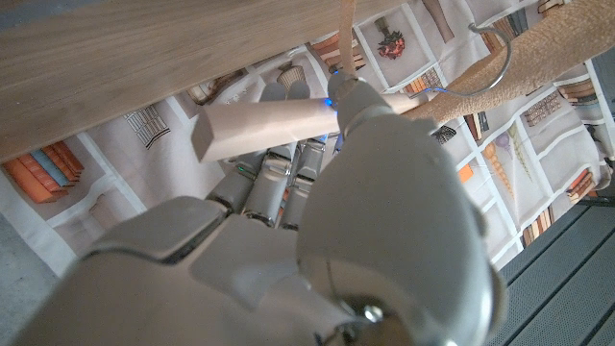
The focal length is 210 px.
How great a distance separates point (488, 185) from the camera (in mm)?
694

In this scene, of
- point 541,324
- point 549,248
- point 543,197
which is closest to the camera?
point 543,197

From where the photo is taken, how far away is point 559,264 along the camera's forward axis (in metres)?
1.35

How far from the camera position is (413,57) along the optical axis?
63.7 cm

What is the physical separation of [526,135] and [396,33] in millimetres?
556

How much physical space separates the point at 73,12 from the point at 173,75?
0.18m

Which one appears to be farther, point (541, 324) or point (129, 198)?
point (541, 324)

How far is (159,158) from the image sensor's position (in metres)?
0.48

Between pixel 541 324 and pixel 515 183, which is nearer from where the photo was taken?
pixel 515 183

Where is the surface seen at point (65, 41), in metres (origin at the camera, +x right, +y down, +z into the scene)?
(-0.297, -0.155, 0.259)

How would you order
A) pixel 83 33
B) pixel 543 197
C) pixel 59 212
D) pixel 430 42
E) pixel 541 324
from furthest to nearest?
pixel 541 324 → pixel 543 197 → pixel 430 42 → pixel 59 212 → pixel 83 33

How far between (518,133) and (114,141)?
1149mm

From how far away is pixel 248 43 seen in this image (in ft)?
1.44

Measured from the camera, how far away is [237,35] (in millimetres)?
399

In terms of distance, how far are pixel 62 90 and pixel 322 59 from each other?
49.8cm

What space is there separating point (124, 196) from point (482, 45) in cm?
108.5

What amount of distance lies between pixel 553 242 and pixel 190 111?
2.21m

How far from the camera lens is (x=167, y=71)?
1.288ft

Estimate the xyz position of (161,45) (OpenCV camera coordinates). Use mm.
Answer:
(-233, -194, 333)

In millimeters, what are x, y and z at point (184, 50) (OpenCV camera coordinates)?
(-217, -205, 364)

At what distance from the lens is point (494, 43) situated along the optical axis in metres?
0.71

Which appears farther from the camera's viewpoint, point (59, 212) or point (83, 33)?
point (59, 212)

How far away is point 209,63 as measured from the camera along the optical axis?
0.43 m
